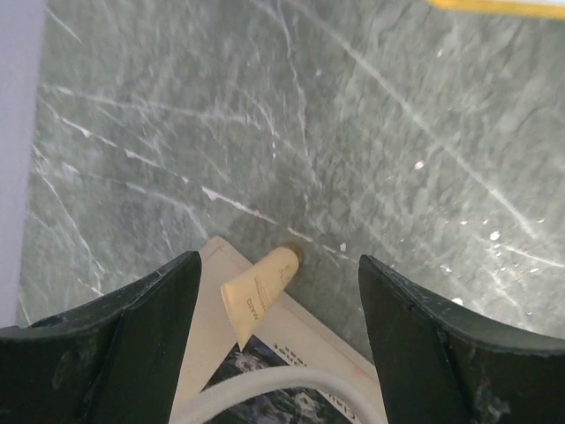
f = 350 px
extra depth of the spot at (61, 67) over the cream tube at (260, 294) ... 139 mm
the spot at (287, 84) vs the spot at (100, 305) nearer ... the spot at (100, 305)
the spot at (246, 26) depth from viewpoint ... 348 mm
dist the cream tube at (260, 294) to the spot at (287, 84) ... 208 mm
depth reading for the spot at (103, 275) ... 495 mm
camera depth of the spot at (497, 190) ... 309 mm
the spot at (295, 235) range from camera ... 384 mm
